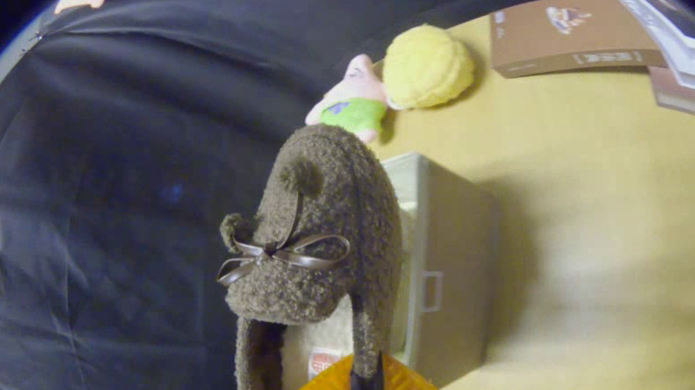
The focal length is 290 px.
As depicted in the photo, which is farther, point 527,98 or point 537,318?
point 527,98

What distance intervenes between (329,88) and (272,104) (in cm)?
22.5

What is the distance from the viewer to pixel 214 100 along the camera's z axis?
80.5cm

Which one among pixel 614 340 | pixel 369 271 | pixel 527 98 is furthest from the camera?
pixel 527 98

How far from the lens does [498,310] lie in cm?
30.6

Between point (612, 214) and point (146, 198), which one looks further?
point (146, 198)

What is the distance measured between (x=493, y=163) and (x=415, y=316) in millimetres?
277

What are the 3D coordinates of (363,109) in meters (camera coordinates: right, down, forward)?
(0.027, -0.189, 0.543)

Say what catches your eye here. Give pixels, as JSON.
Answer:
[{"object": "yellow tabletop", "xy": [643, 251]}]

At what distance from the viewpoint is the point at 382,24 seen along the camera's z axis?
27.56 inches

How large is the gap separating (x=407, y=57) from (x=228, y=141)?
1.996ft

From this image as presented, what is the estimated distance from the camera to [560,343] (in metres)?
0.228

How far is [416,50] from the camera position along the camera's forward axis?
1.364ft

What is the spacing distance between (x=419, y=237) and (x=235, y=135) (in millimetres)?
774

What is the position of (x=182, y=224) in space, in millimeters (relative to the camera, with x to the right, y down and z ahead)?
(-452, 73, 713)

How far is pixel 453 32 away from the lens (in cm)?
51.3

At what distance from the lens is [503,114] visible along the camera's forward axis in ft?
1.255

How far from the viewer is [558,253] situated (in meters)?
0.273
